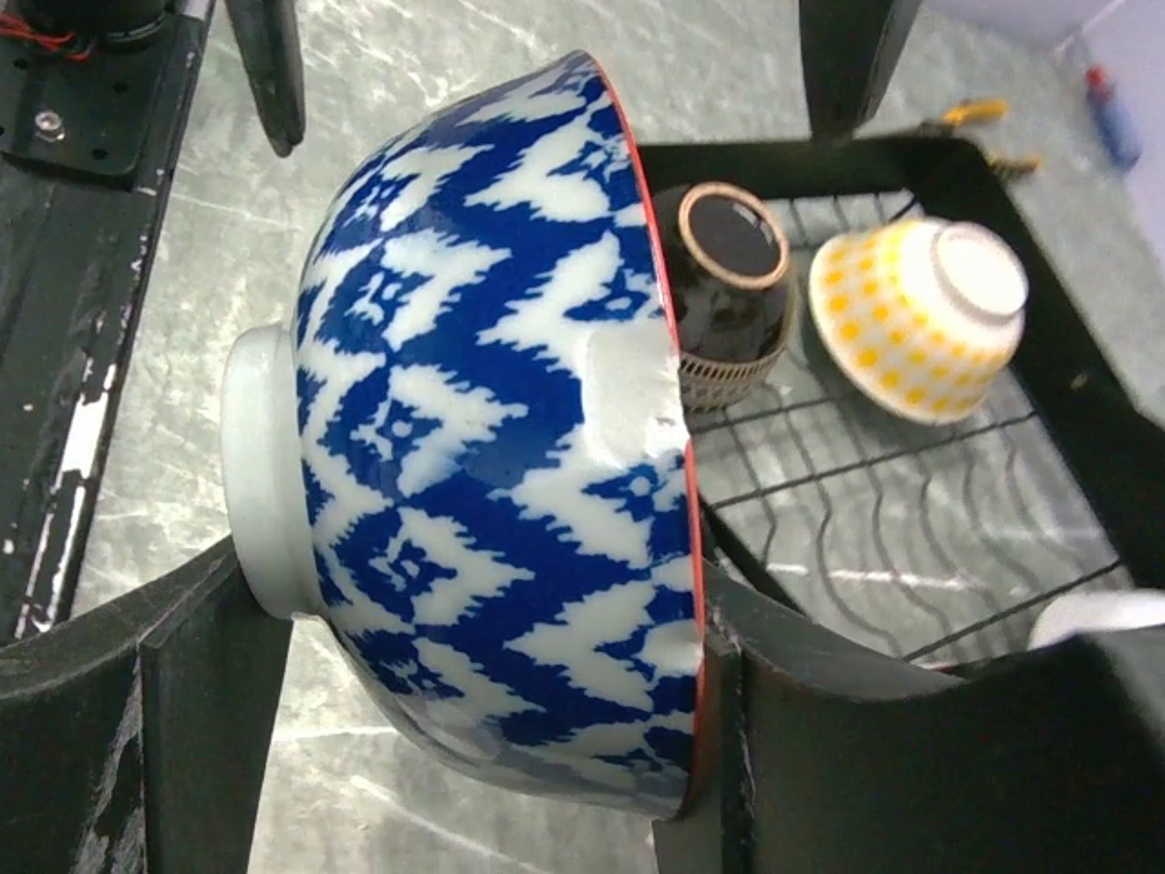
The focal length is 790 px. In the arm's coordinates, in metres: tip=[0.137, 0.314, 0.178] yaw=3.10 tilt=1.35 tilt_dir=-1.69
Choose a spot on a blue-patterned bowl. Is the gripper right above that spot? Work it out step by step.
Blue-patterned bowl: pixel (461, 474)
Where the gripper would land: (464, 532)
Gap right in the picture ≈ -0.019 m
Gap up in the picture ≈ -0.018 m, after correcting for the viewing angle (in raw pixels, the point is above the landing spot)
Picture right, in the arm's axes = (cos(yaw), sin(yaw)) = (cos(3.10), sin(3.10)) = (-0.999, 0.042)
Picture up, in the arm's axes = (-sin(yaw), cos(yaw)) = (-0.042, -0.999)
Move = gap right × picture right + gap up × picture up = -0.019 × (-0.999, 0.042) + (-0.018) × (-0.042, -0.999) = (0.020, 0.017) m
Target = tip + move = (0.137, 0.314) + (0.020, 0.017) = (0.157, 0.331) m
Length of the move = √(0.020² + 0.017²) = 0.026 m
Lined up (within 0.02 m)? 0.026 ≥ 0.02, so no
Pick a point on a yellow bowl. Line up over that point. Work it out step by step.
Yellow bowl: pixel (916, 283)
Where the gripper would land: (464, 532)
Gap right in the picture ≈ 0.257 m
Gap up in the picture ≈ 0.190 m
Picture right, in the arm's axes = (cos(yaw), sin(yaw)) = (cos(3.10), sin(3.10)) = (-0.999, 0.042)
Picture up, in the arm's axes = (-sin(yaw), cos(yaw)) = (-0.042, -0.999)
Move = gap right × picture right + gap up × picture up = 0.257 × (-0.999, 0.042) + 0.190 × (-0.042, -0.999) = (-0.265, -0.179) m
Target = tip + move = (0.137, 0.314) + (-0.265, -0.179) = (-0.128, 0.135) m
Length of the move = √((-0.265)² + (-0.179)²) = 0.320 m
Lined up before moving (within 0.02 m)? 0.320 ≥ 0.02, so no
